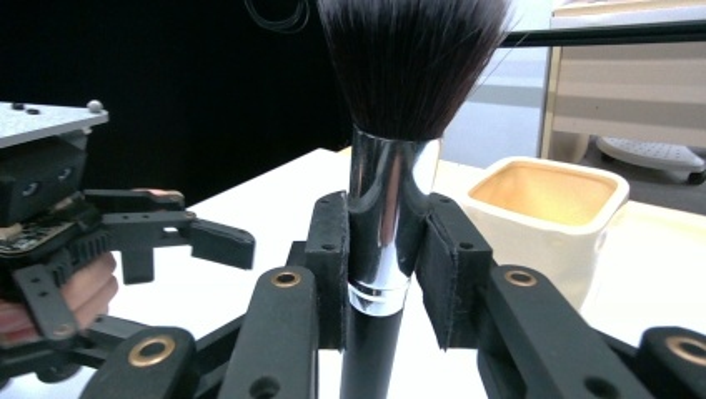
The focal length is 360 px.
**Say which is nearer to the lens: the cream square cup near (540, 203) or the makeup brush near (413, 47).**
The makeup brush

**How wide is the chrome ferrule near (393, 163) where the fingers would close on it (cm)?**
1.8 centimeters

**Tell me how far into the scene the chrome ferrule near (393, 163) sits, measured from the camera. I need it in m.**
0.078 meters

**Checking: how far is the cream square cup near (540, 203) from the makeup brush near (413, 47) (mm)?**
243 millimeters

